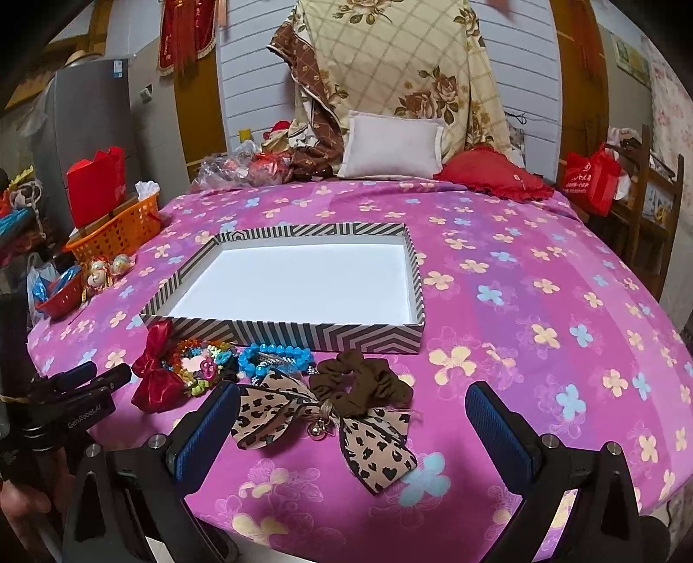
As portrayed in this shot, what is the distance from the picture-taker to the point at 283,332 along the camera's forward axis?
0.237 metres

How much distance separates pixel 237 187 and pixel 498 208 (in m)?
0.909

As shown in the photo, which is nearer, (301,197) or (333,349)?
(333,349)

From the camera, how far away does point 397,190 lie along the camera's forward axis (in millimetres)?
634

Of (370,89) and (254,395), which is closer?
(254,395)

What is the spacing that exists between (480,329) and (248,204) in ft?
2.184

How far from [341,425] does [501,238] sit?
0.447 meters

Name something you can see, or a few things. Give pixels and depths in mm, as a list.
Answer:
- pink flowered bedspread (519, 303): 287 mm
- shallow striped box (302, 335): 237 mm
- brown scrunchie (361, 383): 174 mm
- leopard-print bow (320, 426): 181 mm

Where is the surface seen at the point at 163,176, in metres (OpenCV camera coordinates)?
(-1.242, -0.876, 1.303)

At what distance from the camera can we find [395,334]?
0.228 metres

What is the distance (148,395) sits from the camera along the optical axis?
196 millimetres

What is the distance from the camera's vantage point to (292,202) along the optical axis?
2.133ft

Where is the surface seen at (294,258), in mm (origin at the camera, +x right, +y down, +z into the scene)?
(-82, -75, 395)

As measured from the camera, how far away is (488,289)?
314 millimetres

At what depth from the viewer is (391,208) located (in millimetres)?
561

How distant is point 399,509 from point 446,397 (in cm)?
9.9

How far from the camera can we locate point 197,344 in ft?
0.844

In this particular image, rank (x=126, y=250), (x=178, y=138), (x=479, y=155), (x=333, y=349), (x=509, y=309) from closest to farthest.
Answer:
(x=333, y=349)
(x=509, y=309)
(x=126, y=250)
(x=479, y=155)
(x=178, y=138)
